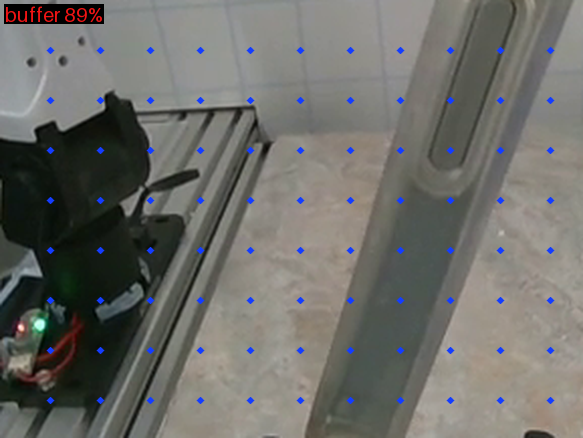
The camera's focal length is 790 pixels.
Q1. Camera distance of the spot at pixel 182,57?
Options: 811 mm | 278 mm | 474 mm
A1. 811 mm

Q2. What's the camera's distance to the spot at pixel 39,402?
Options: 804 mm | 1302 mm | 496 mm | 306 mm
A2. 496 mm

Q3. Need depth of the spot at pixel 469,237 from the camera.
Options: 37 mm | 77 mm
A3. 77 mm

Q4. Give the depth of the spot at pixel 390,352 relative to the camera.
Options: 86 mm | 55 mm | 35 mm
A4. 86 mm

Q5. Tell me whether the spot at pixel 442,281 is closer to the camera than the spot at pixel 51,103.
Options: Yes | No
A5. Yes

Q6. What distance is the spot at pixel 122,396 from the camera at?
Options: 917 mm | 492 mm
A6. 492 mm

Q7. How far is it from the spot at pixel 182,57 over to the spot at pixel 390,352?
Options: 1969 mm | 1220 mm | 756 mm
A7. 756 mm

